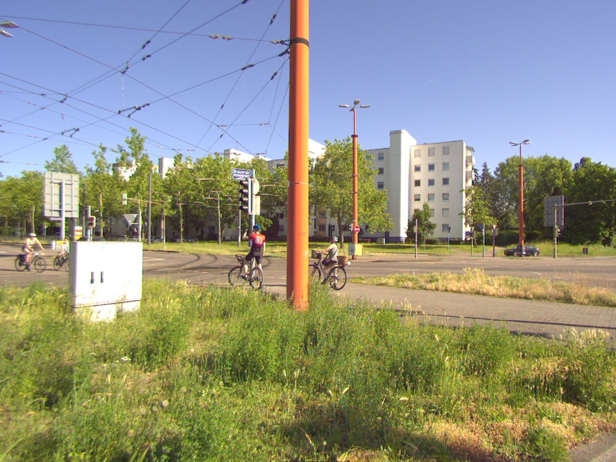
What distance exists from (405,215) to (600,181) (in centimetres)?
2916

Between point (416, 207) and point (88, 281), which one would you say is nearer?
point (88, 281)

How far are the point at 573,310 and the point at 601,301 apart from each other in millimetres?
1933

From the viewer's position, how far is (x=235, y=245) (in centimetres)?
4621

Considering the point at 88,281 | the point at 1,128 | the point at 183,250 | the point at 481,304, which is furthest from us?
the point at 183,250

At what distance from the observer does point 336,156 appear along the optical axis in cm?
5527

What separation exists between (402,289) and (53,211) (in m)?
29.3

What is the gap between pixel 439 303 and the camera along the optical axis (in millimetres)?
8823

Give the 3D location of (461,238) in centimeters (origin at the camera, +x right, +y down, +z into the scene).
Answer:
(2611, 131, 6379)

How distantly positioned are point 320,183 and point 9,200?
193 ft

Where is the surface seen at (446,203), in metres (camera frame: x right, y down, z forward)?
(25.80, -4.98, 69.84)

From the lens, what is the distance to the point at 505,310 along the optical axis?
7673 mm

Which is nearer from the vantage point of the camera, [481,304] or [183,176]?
[481,304]

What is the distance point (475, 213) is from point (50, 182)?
175 ft

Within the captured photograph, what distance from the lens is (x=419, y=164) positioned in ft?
237

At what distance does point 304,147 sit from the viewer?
25.4 feet

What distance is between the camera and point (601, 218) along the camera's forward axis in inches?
2257

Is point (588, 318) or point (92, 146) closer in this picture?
point (588, 318)

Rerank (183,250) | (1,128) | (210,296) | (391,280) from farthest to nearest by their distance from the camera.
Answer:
(183,250) > (1,128) > (391,280) > (210,296)

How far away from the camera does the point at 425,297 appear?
9810 mm

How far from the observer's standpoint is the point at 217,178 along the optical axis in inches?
2199

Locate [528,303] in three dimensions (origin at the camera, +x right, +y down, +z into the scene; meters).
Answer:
(5.19, 1.63, 8.74)

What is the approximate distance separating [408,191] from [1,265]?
64.4m
